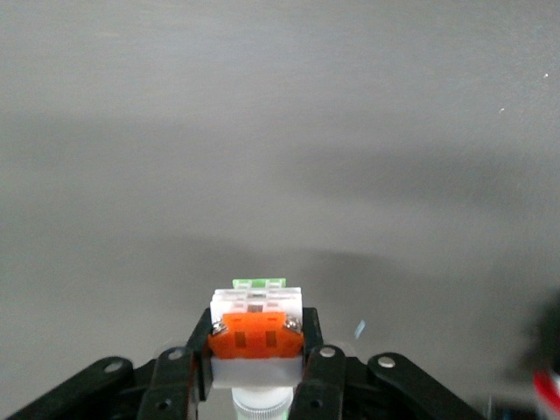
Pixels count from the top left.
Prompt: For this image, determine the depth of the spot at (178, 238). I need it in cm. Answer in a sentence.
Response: From the viewpoint of this photo, the spot at (178, 238) is 24.0 cm away.

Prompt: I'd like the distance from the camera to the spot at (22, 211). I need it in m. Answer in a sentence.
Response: Along the camera's viewing axis, the spot at (22, 211) is 0.251 m out.

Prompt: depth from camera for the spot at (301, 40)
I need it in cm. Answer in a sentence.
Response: From the lens, the spot at (301, 40) is about 18.7 cm away.

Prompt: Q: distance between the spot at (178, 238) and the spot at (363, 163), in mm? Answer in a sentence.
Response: From the spot at (178, 238) to the spot at (363, 163) it is 137 mm.

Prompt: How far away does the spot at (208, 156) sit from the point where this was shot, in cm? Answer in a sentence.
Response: The distance between the lens and the spot at (208, 156) is 21.7 cm.

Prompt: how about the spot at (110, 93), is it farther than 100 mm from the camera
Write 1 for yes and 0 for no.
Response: 1

